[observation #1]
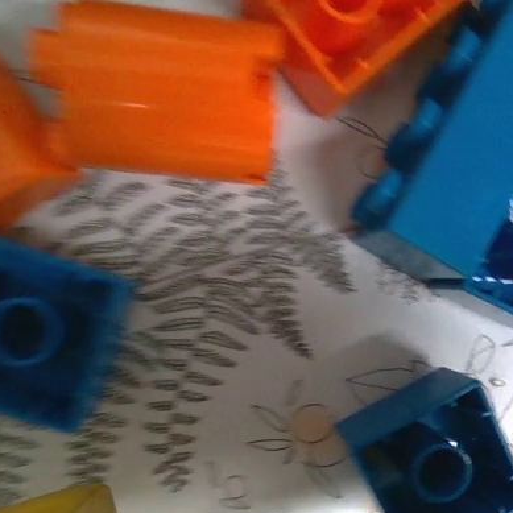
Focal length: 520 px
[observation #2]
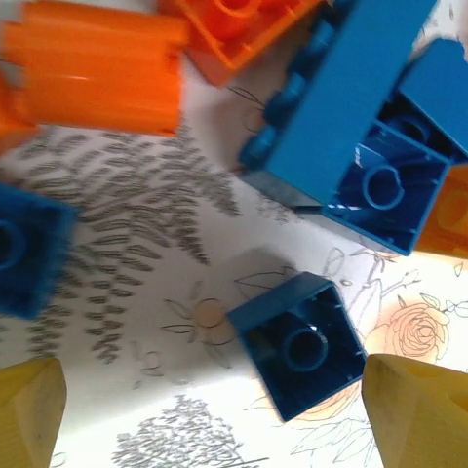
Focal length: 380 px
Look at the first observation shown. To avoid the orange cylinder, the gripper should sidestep right.
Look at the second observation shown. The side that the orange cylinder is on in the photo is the left.
